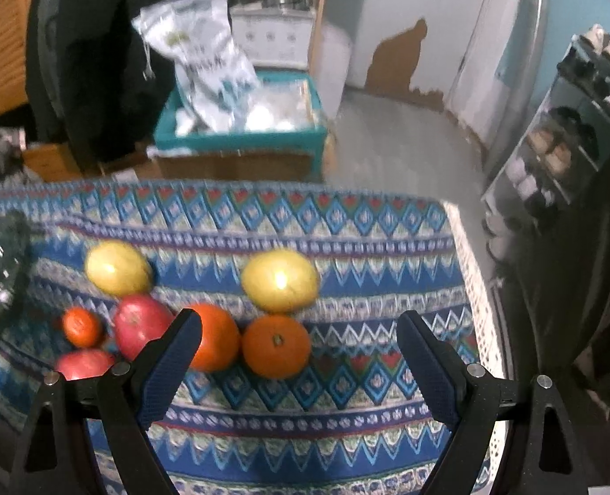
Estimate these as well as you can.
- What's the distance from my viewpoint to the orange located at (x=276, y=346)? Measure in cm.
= 22.2
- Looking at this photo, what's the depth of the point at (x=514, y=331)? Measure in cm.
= 61.2
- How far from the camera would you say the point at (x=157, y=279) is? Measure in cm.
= 28.8
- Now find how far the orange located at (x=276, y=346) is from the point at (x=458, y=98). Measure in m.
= 1.842
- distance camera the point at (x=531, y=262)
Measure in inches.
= 26.0
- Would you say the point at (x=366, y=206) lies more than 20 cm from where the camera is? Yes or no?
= Yes.
